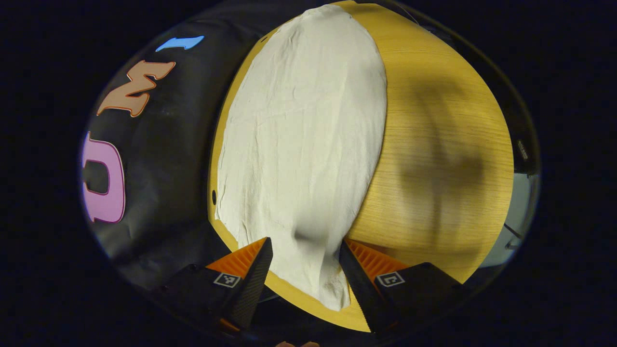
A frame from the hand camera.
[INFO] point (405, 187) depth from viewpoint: 4.0 inches
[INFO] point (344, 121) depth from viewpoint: 5.3 inches
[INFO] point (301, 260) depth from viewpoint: 6.3 inches
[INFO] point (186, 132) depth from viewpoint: 16.1 inches
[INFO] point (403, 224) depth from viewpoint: 3.9 inches
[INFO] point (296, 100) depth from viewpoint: 7.1 inches
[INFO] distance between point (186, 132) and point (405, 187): 24.7 inches
